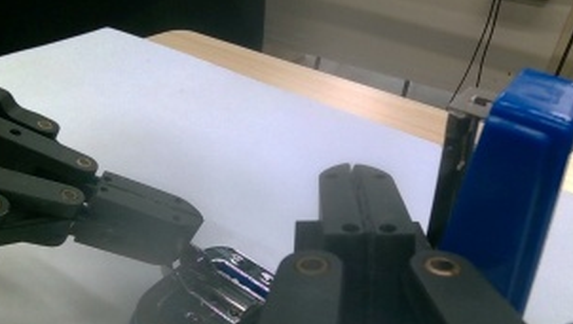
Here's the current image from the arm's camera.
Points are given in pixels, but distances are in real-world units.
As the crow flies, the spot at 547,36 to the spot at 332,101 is 1.059 m.
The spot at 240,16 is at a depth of 1.155 m.
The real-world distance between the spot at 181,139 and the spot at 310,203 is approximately 0.111 m.
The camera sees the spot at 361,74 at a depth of 1.477 m.
